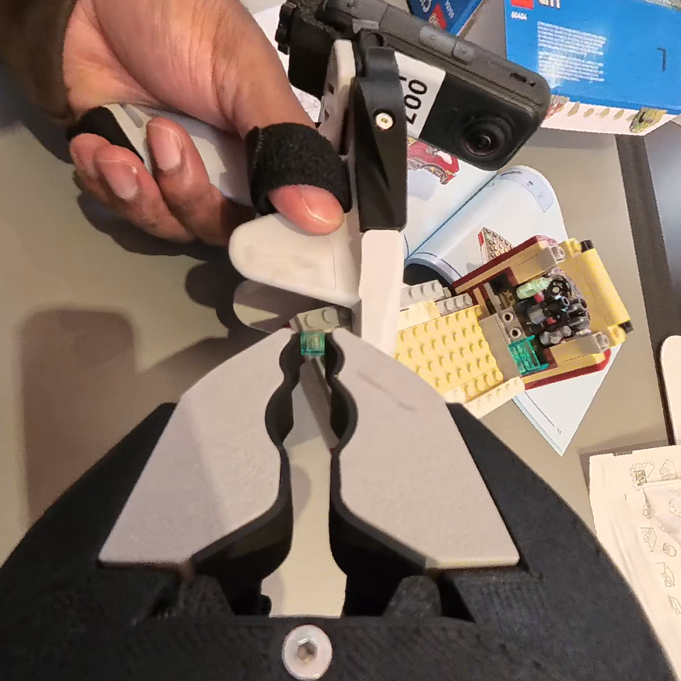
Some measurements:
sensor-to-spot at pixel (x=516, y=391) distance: 20.6 centimeters
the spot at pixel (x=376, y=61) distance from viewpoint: 15.9 centimeters
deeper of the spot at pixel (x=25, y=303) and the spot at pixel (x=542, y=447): The spot at pixel (x=542, y=447)
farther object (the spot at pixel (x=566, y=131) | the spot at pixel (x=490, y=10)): The spot at pixel (x=566, y=131)
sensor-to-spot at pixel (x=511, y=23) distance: 29.4 centimeters
